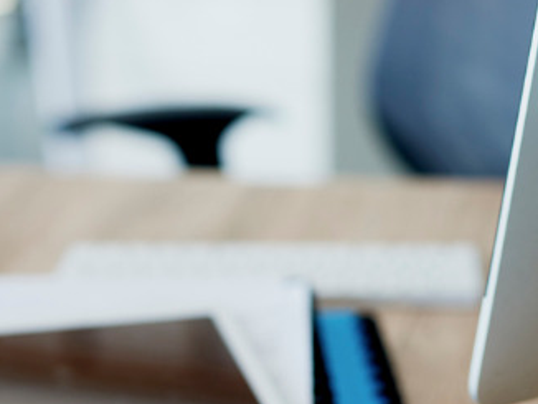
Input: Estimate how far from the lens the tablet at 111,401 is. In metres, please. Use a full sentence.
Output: The distance between the lens and the tablet at 111,401 is 1.099 metres.
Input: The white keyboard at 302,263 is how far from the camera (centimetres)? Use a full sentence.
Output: The white keyboard at 302,263 appears at a camera distance of 136.7 centimetres.
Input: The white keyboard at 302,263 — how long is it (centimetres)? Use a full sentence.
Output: The physical length of the white keyboard at 302,263 comes to roughly 26.9 centimetres.
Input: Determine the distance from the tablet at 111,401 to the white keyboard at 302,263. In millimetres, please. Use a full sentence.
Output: Taking depth into account, the tablet at 111,401 and the white keyboard at 302,263 are 290 millimetres apart.
